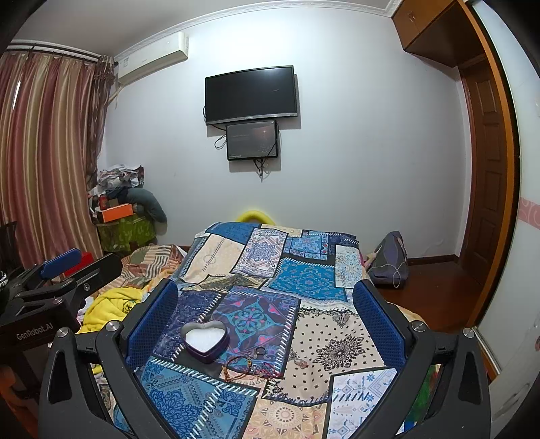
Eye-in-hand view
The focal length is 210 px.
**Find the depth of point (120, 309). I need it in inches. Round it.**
The depth is 21 inches.

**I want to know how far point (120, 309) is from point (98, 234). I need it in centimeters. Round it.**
Somewhere around 146 centimeters.

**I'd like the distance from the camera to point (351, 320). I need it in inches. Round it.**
16 inches.

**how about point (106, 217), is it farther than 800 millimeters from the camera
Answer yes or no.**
Yes.

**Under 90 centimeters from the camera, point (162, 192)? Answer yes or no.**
No.

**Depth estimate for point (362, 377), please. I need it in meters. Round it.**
Point (362, 377) sits about 0.24 meters away.

